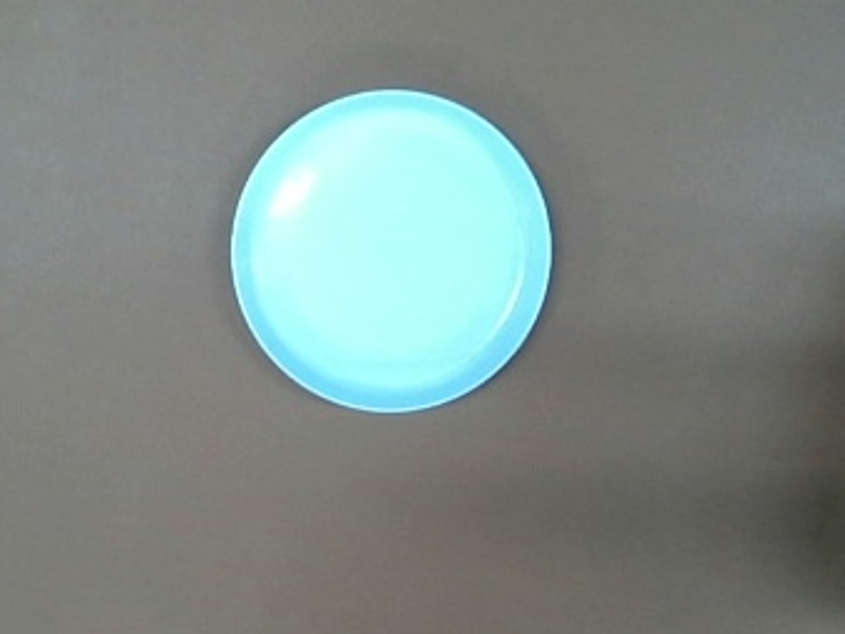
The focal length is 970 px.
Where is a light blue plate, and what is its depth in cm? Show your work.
Location: (388, 229)
Edge pixels: (391, 90), (391, 411)
Size in pixels = 411 − 90 = 321 px
Physical size ≈ 18.6 cm
Distance = focal length × physical size ÷ size in pixels = 970 × 18.6 ÷ 321 = 56.2 cm
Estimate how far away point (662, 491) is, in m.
0.597
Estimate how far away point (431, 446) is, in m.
0.597
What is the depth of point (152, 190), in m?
0.578
